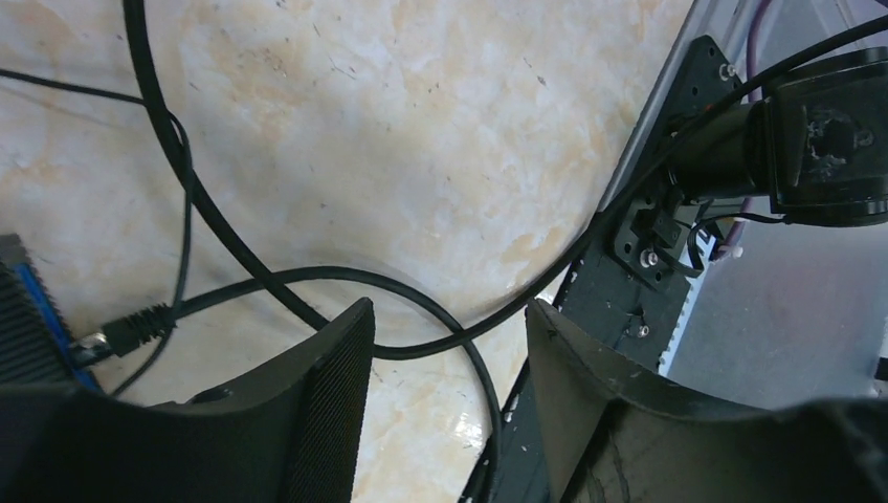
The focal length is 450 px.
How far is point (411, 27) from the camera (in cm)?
23.7
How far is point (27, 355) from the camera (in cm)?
14.6
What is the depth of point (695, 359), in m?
0.370
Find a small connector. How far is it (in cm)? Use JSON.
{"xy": [146, 325], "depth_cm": 17.2}
